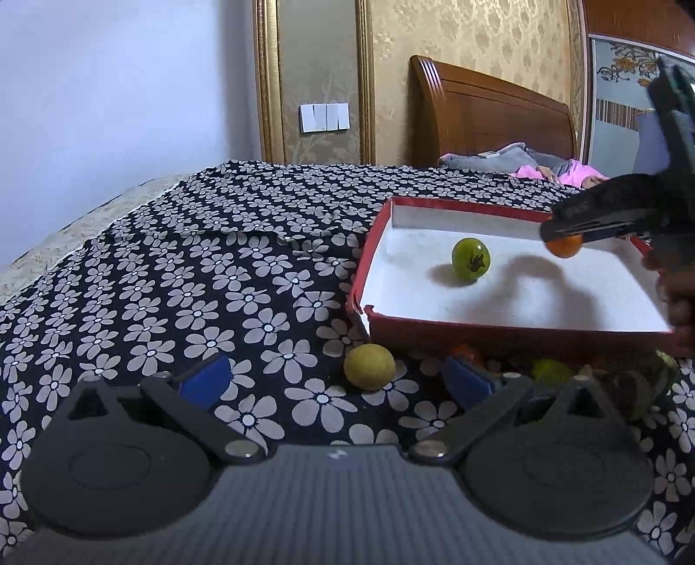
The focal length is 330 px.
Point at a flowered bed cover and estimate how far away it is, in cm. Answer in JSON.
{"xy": [173, 269], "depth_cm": 29.3}
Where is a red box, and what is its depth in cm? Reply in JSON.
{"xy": [500, 336], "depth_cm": 16.6}
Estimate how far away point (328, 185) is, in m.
0.516
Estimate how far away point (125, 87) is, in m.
0.617
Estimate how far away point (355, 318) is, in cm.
18.4
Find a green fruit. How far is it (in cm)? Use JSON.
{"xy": [471, 260], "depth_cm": 24.2}
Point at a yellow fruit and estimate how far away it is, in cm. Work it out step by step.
Location: (369, 367)
Opposite edges: (345, 376), (394, 358)
Span in the image = √((394 - 345)² + (376 - 358)²) = 52 px
Physical span ≈ 2.7 cm
Depth = focal length · physical span / span in the image = 330 · 2.7 / 52 = 17.1 cm
